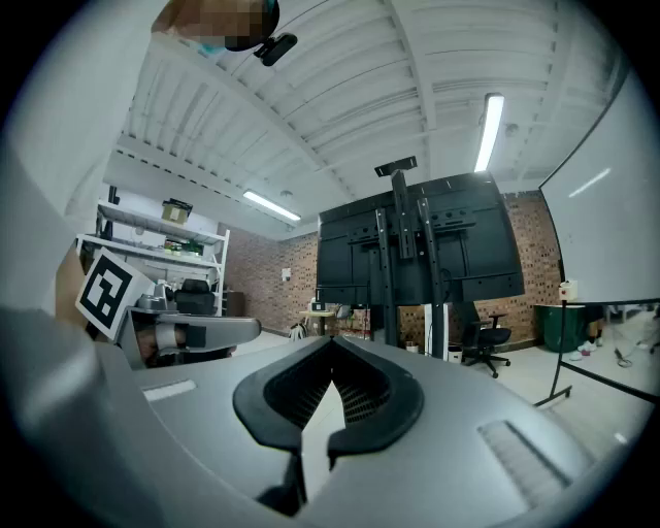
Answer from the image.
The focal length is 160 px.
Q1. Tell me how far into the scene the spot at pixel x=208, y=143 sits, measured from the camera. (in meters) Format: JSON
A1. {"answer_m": 1.441}

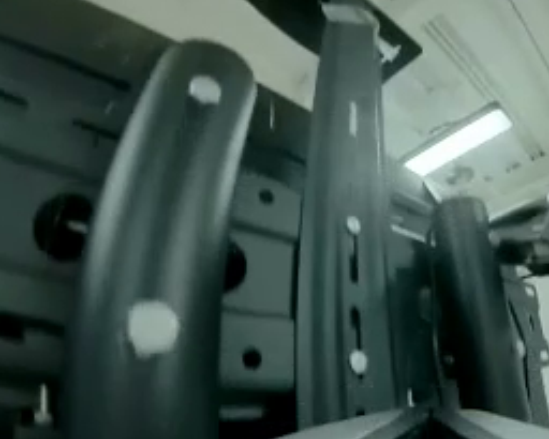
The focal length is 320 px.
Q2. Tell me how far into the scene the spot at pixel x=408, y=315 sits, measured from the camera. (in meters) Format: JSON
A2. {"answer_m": 0.202}

